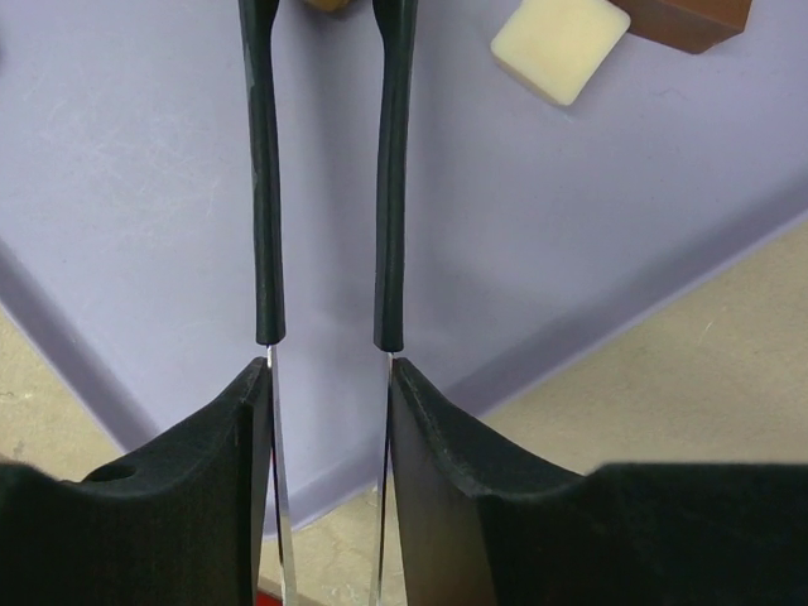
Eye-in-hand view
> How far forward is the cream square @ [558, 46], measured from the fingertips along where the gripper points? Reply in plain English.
Approximately 6.5 cm.
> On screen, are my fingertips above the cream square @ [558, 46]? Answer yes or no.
No.
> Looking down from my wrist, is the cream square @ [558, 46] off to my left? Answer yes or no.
No.
